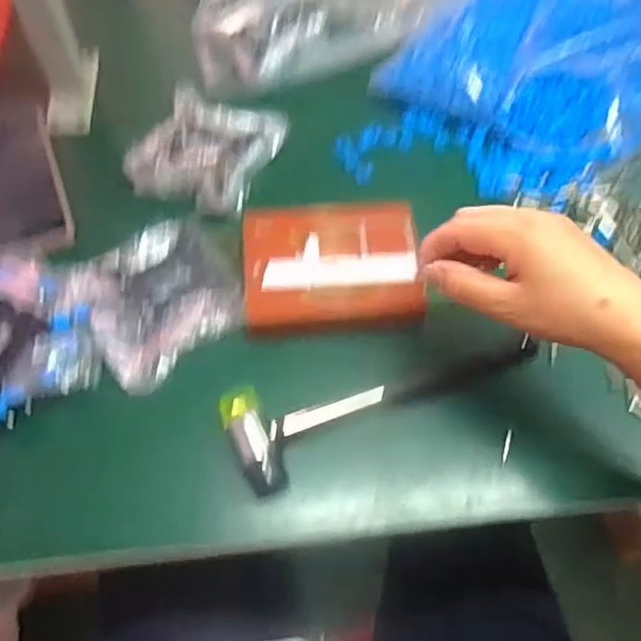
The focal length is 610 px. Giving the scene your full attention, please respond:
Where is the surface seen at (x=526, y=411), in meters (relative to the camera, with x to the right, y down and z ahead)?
(0.160, 0.071, 0.465)

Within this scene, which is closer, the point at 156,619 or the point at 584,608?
the point at 156,619

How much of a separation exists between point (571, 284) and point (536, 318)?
2.7 centimetres

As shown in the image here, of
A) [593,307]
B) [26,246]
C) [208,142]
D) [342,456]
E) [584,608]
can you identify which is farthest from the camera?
[584,608]

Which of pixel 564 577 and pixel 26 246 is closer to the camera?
pixel 26 246

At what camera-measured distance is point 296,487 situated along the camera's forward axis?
0.422m

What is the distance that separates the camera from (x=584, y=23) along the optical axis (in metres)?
0.575

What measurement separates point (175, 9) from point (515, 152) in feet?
1.650

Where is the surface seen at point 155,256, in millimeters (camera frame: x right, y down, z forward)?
(-136, -53, 514)

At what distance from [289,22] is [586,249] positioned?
43.8cm

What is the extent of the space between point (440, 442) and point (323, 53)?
413mm

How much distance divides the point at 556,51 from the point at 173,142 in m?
0.363

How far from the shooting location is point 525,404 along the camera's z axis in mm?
466

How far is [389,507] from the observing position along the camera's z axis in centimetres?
41.8

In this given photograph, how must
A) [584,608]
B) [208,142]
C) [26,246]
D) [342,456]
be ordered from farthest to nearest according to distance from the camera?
[584,608] > [208,142] > [26,246] > [342,456]

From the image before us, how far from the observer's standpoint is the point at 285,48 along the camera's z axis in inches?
24.93

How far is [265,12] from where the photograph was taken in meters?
0.618

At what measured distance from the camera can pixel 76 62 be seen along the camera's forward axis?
1.924 ft

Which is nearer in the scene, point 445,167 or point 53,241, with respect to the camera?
point 53,241

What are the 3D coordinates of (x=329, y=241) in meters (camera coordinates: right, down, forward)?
(0.008, -0.062, 0.491)

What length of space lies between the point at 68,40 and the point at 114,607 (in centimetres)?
52.1

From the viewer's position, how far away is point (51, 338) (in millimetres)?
443

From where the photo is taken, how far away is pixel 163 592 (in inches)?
23.22
